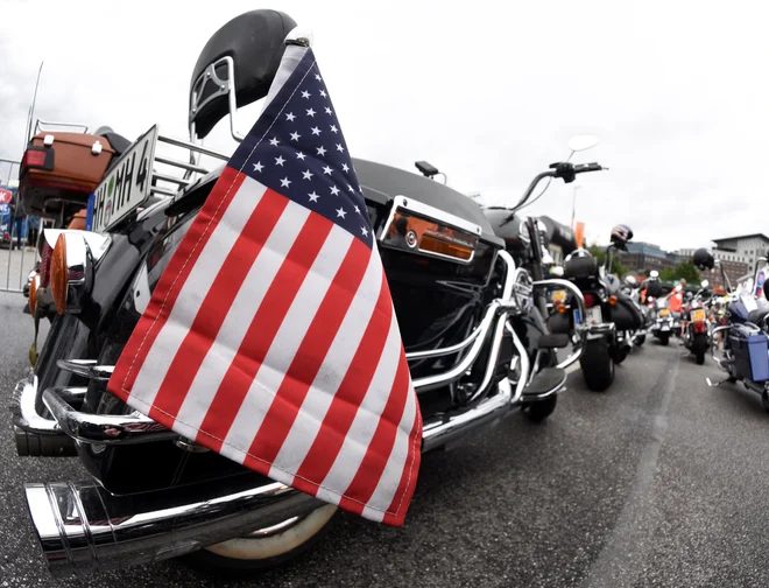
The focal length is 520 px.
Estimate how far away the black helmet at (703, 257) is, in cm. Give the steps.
Edges: (692, 258), (714, 258)
Real size ~ 28.1 cm
Size in pixels = 714 - 692 = 22 px
Depth = focal length * real size / size in pixels = 520 * 28.1 / 22 = 664.2 cm
